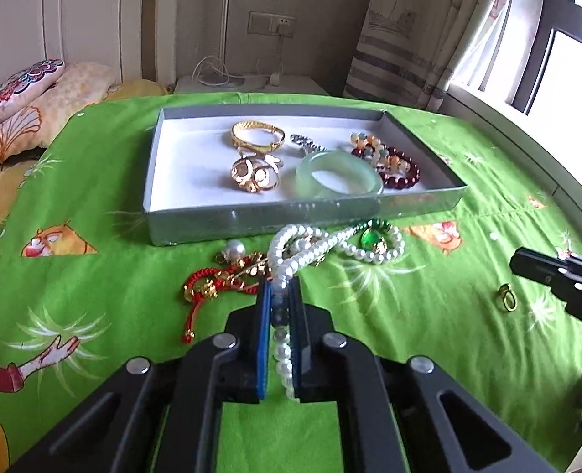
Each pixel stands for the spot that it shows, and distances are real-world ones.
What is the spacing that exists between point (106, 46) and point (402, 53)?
0.982 metres

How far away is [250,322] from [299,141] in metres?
0.221

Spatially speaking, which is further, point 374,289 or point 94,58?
point 94,58

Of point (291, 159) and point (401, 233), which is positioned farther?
point (291, 159)

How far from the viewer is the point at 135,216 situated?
18.9 cm

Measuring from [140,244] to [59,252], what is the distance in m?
0.066

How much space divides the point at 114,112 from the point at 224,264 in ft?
0.979

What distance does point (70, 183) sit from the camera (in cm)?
20.1

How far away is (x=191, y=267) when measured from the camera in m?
0.170

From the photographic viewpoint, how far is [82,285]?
14.2 centimetres

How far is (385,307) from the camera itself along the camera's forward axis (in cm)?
17.4

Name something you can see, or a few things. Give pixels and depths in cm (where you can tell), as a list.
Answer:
- green pendant (372, 237): 21.0 cm
- red cord bracelet (207, 286)
- gold bangle (258, 136)
- pearl necklace (303, 250)
- dark red bead bracelet (408, 178)
- jade bangle (338, 179)

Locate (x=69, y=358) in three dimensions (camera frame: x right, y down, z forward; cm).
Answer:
(-12.4, 7.2, 11.1)

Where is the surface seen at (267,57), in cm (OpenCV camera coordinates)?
(-8.1, -66.5, 89.5)

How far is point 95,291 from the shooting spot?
143mm

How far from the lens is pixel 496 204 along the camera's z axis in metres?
0.287

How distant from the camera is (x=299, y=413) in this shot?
12.2 cm

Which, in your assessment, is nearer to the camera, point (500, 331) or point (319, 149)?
point (500, 331)
